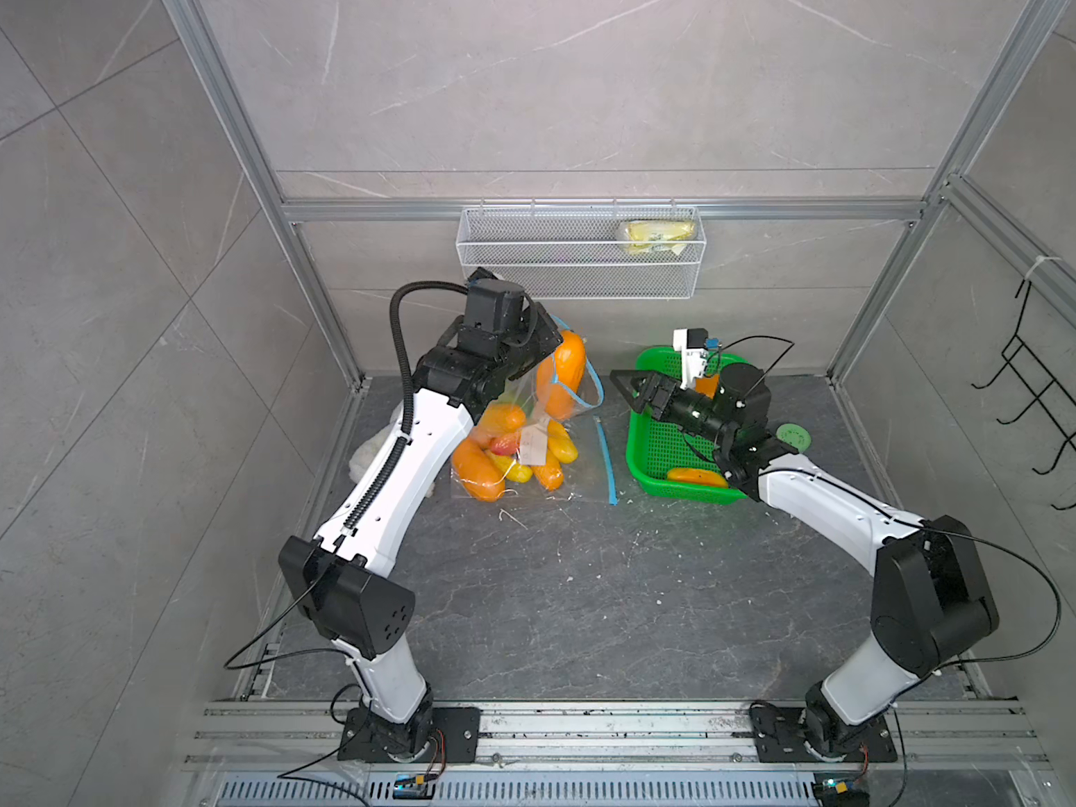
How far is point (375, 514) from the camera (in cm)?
46.1
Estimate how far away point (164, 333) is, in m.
0.70
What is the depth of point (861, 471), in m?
1.06
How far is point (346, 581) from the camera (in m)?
0.43
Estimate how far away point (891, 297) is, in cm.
107.0
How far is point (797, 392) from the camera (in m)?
1.21
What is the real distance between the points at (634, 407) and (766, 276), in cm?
54.5
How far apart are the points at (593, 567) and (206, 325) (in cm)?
74.6
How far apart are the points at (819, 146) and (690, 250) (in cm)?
26.7
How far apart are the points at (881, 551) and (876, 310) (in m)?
0.81
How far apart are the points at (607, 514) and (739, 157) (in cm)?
69.4
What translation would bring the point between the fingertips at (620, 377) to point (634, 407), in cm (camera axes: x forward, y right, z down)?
-7.7, 1.2, 4.9
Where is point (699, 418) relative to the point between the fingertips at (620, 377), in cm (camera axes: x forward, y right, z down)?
-8.5, 10.4, 6.5
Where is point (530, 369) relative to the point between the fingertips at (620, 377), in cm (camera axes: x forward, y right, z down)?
-10.2, -13.4, -0.3
